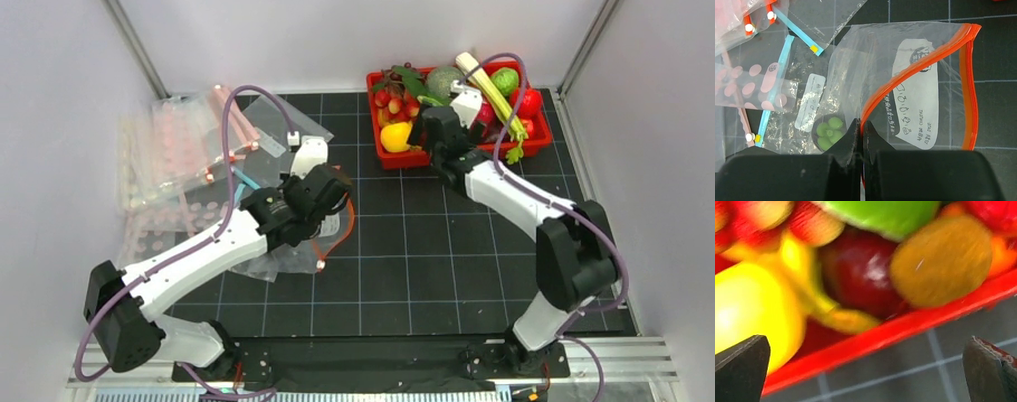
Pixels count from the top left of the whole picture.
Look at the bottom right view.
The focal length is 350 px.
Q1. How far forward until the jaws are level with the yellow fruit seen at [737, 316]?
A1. 0.042 m from the fingertips.

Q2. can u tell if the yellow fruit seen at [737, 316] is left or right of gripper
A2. left

